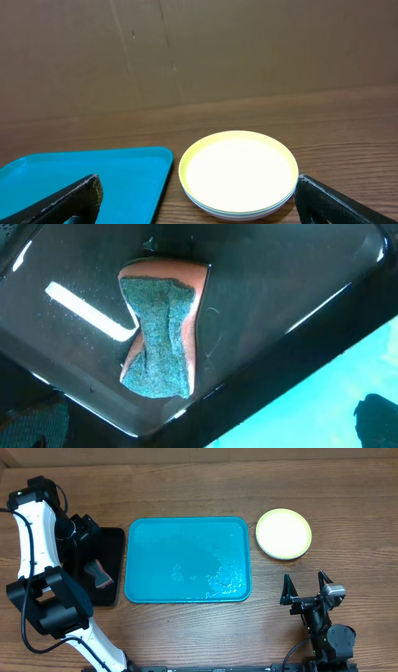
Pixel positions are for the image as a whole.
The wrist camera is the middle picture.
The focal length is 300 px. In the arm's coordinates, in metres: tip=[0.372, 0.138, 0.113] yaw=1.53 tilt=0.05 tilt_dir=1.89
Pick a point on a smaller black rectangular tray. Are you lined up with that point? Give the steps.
Smaller black rectangular tray: pixel (26, 308)
Spot straight below the gripper: (204, 287)
Offset right in the image: about -0.123 m
Offset up in the image: about -0.024 m
Image right, in the arm's axes = (cos(yaw), sin(yaw)) = (cos(1.53), sin(1.53)) = (0.041, 0.999)
Image up, in the arm's axes = (-sin(yaw), cos(yaw)) = (-0.999, 0.041)
Move = offset right * image right + offset up * image up = -0.123 * (0.041, 0.999) + (-0.024) * (-0.999, 0.041) = (0.019, -0.124) m
Goal = tip + move = (0.372, 0.138) + (0.019, -0.124) = (0.391, 0.014) m
Distance to move = sqrt(0.019^2 + (-0.124)^2) = 0.125 m
Lined up (within 0.02 m)? 0.125 >= 0.02, so no
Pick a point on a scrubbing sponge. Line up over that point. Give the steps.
Scrubbing sponge: pixel (158, 333)
Spot straight below the gripper: (204, 287)
Offset right in the image: about -0.028 m
Offset up in the image: about -0.026 m
Image right, in the arm's axes = (cos(yaw), sin(yaw)) = (cos(1.53), sin(1.53)) = (0.041, 0.999)
Image up, in the arm's axes = (-sin(yaw), cos(yaw)) = (-0.999, 0.041)
Move = offset right * image right + offset up * image up = -0.028 * (0.041, 0.999) + (-0.026) * (-0.999, 0.041) = (0.025, -0.029) m
Goal = tip + move = (0.372, 0.138) + (0.025, -0.029) = (0.397, 0.109) m
Distance to move = sqrt(0.025^2 + (-0.029)^2) = 0.038 m
Lined up before the move (within 0.02 m)? 0.038 >= 0.02, so no
